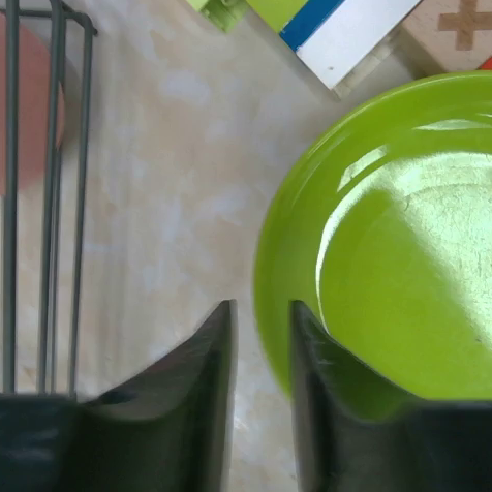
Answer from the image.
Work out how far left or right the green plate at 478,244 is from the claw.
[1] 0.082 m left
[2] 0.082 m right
2
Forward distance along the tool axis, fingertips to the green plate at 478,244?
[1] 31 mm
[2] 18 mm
1
